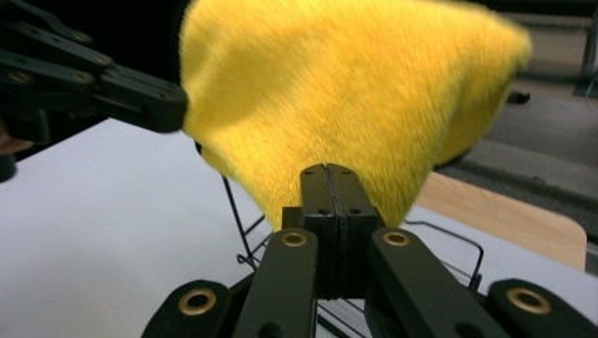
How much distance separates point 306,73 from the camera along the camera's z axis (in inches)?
5.56

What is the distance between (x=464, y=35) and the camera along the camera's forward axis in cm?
11.5

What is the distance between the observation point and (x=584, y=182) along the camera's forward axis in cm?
122.3

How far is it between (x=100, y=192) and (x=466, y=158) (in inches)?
55.36

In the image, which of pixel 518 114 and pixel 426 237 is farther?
pixel 518 114

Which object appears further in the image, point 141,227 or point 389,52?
point 141,227

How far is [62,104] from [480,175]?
1456mm

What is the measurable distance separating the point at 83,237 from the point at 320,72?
0.422 metres

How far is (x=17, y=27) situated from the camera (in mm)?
154

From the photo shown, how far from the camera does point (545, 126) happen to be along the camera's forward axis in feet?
4.950

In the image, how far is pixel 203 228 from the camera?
40.1 centimetres

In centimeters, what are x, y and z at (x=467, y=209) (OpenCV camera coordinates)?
(22.6, 5.4, 40.7)

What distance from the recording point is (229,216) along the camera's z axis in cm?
41.5

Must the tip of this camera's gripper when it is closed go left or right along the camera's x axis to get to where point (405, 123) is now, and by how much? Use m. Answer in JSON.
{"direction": "right", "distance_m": 0.034}

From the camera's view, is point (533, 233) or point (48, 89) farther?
point (533, 233)

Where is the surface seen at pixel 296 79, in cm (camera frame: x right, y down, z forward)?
(-0.1, -4.2, 14.4)

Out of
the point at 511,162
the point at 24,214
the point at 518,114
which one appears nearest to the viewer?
the point at 24,214

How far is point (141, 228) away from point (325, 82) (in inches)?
14.60

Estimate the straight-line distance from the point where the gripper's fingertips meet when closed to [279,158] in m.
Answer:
0.038

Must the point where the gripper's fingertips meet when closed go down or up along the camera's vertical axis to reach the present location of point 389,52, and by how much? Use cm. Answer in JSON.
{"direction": "up", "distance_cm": 5.2}

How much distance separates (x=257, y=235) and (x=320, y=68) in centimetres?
28.7

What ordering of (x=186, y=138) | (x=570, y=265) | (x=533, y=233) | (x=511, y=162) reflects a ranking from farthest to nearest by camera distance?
(x=511, y=162)
(x=186, y=138)
(x=533, y=233)
(x=570, y=265)

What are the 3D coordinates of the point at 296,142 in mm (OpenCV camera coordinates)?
(-1, -12, 142)

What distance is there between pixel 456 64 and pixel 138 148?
22.17 inches

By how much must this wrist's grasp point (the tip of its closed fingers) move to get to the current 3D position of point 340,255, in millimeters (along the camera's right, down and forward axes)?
(2, 16, -34)

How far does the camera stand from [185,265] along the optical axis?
0.361 m

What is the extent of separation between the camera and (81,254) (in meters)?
0.385
